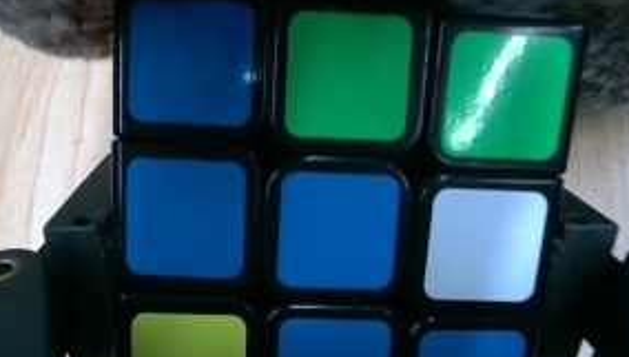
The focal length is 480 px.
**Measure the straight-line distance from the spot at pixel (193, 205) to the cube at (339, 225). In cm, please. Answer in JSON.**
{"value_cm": 2}

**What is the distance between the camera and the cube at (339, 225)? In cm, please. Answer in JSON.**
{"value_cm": 7}

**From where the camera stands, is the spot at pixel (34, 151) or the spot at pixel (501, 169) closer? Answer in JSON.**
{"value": "spot at pixel (501, 169)"}

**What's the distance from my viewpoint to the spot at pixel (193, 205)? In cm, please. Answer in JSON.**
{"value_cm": 7}

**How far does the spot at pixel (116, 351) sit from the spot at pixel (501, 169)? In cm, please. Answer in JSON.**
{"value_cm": 6}

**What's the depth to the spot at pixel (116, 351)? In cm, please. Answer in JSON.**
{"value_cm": 7}

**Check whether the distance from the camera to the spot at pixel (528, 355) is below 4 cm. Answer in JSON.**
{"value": false}

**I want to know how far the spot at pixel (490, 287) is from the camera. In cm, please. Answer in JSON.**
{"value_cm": 7}

